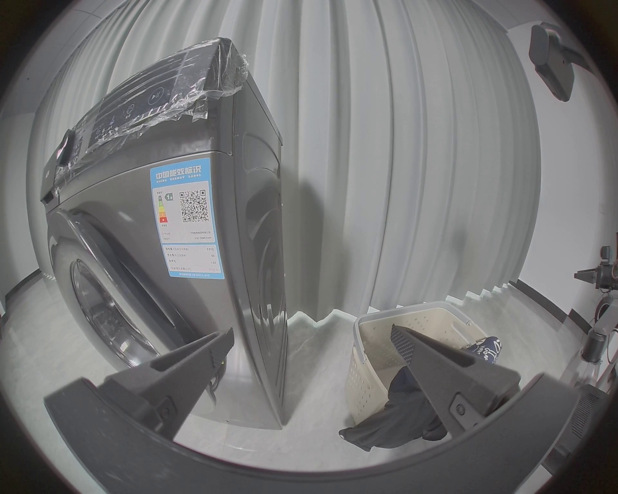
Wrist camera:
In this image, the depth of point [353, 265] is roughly 80.2 cm.
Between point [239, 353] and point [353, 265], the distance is 68.8 cm.
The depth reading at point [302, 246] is 77.0 cm.
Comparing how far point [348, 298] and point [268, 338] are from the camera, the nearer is point [268, 338].
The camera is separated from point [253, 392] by 23.5 cm.
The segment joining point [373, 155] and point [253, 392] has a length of 82.4 cm.
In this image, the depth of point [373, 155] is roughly 60.8 cm.
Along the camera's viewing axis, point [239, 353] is 19.0 cm out.
